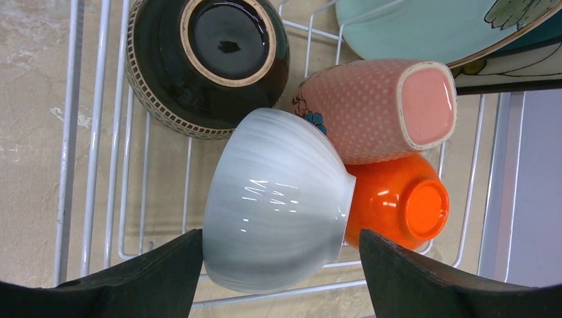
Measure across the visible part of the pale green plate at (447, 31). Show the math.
Actual size: about 13.5 cm
Edge pixels: (343, 33), (524, 33)
Apparent size = 524 - 343 = 181 px
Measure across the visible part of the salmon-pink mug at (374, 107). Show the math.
Actual size: about 6.4 cm
Edge pixels: (367, 60), (383, 160)
Apparent size = sqrt((383 - 367)^2 + (160 - 60)^2) = 101 px
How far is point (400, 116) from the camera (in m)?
0.154
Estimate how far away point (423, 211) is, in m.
0.236
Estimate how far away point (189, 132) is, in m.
0.192
